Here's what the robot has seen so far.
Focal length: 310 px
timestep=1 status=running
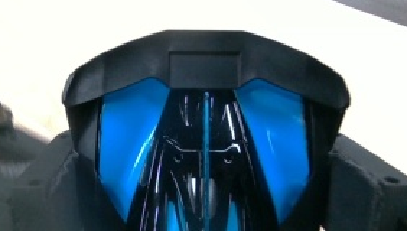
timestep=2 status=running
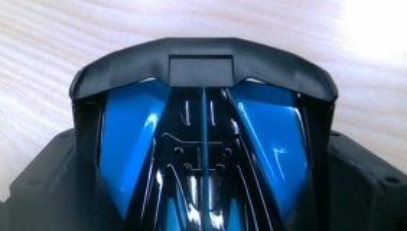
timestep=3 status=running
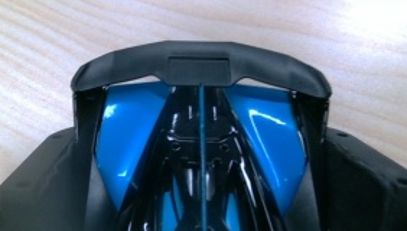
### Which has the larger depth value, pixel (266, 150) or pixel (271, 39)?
pixel (271, 39)

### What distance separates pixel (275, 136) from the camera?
73mm

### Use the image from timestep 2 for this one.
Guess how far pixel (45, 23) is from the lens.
169mm

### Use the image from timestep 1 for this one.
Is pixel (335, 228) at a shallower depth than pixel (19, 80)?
yes

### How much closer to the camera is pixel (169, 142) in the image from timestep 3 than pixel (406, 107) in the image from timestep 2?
80mm

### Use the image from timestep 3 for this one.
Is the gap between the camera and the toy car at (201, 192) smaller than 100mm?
yes

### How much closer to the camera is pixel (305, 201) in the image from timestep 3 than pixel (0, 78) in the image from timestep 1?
236mm

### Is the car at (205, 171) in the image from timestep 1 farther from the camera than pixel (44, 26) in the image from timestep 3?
no

